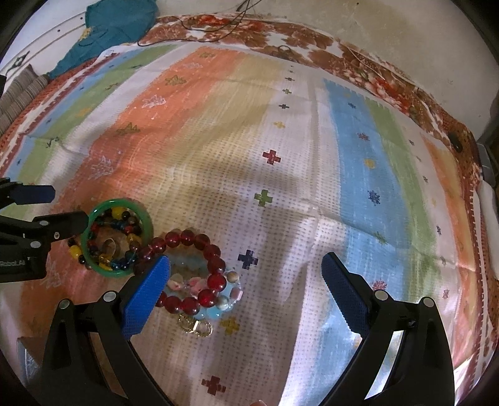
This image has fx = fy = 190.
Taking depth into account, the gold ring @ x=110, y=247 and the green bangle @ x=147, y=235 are 4.2 centimetres apart.
